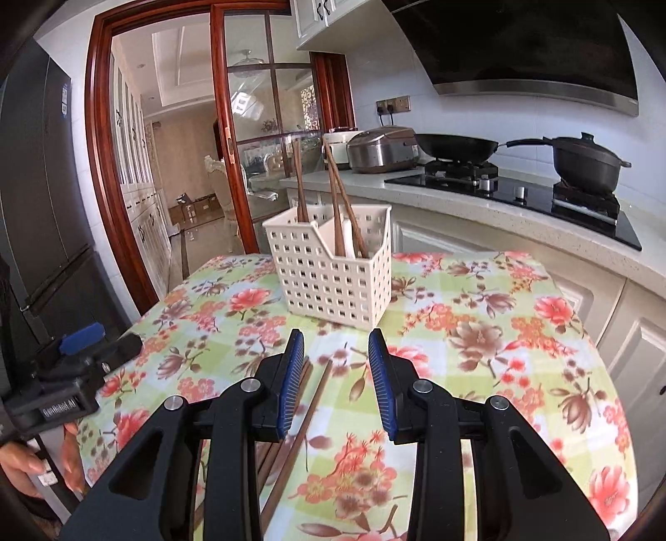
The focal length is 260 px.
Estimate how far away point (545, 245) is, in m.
0.387
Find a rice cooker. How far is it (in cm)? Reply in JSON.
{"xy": [383, 150], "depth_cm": 99.2}
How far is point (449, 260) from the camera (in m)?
0.478
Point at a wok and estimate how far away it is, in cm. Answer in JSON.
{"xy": [456, 145], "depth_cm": 65.8}
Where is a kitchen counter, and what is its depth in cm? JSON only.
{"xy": [458, 195], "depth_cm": 57.5}
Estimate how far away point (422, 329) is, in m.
0.324
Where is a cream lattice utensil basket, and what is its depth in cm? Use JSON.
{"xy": [333, 270], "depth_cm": 30.8}
